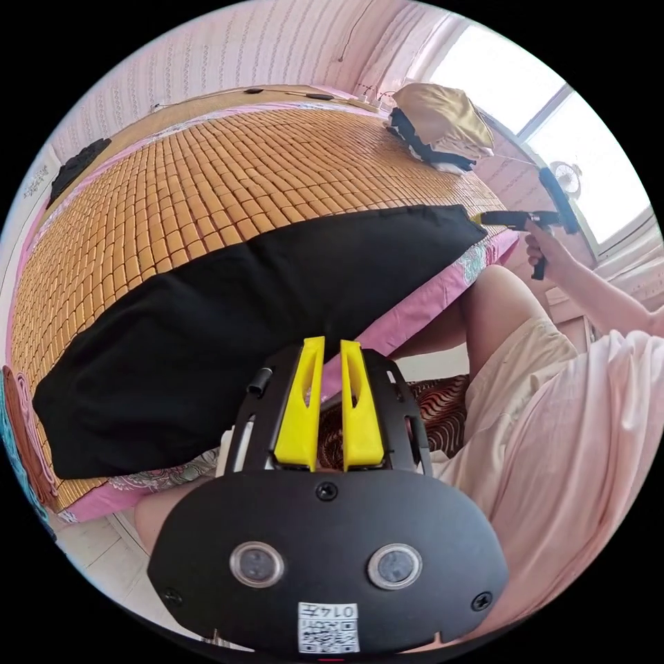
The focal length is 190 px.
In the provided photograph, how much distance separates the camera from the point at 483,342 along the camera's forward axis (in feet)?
0.930

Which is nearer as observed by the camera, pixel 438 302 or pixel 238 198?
pixel 238 198

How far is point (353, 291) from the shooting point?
0.236 meters

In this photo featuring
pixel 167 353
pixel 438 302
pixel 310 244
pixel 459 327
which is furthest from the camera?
pixel 459 327

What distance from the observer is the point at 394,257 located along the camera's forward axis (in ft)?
0.883

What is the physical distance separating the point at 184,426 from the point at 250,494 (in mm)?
174

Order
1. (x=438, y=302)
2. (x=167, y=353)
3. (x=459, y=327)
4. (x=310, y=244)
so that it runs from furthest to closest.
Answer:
(x=459, y=327) → (x=438, y=302) → (x=310, y=244) → (x=167, y=353)

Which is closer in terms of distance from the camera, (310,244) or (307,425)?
(307,425)

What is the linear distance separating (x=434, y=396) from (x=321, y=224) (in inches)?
14.31

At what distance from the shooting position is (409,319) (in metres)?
0.276

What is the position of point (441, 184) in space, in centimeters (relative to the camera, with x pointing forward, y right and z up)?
(43.4, 33.4, 47.6)

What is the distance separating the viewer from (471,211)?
433mm

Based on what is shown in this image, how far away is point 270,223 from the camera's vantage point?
0.235 m

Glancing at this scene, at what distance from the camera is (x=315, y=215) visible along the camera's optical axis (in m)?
0.262

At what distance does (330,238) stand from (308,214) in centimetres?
6.3

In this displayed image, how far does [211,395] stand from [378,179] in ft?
1.613

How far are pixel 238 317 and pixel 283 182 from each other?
26.0 centimetres

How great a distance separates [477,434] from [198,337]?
325mm

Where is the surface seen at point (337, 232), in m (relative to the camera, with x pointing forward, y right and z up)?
(0.250, 0.006, 0.147)

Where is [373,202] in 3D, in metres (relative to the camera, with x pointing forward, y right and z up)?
(0.306, 0.073, 0.251)

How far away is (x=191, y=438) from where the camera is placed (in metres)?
0.155

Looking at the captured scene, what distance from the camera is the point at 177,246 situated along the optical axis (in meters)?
0.193

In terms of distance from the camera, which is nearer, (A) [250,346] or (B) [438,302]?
(A) [250,346]
